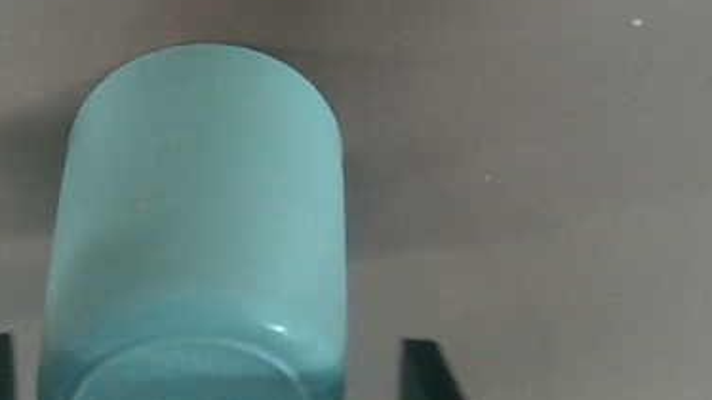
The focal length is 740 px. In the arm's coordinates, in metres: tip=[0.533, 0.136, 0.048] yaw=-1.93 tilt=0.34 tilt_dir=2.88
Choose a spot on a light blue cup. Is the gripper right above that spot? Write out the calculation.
Light blue cup: pixel (191, 378)
Where the gripper would land: (213, 362)
Error right in the picture: about -0.003 m
Error up in the picture: about 0.027 m, after correcting for the viewing angle (in raw pixels, the point is below the landing spot)
Picture right, in the arm's axes = (cos(yaw), sin(yaw)) = (cos(-1.93), sin(-1.93)) = (-0.352, -0.936)
Picture up, in the arm's axes = (-sin(yaw), cos(yaw)) = (0.936, -0.352)
Move = error right * picture right + error up * picture up = -0.003 * (-0.352, -0.936) + 0.027 * (0.936, -0.352) = (0.026, -0.007) m
New position = tip + move = (0.533, 0.136) + (0.026, -0.007) = (0.559, 0.129) m
Distance to move = sqrt(0.026^2 + (-0.007)^2) = 0.027 m
Lined up (within 0.02 m)? 0.027 >= 0.02, so no
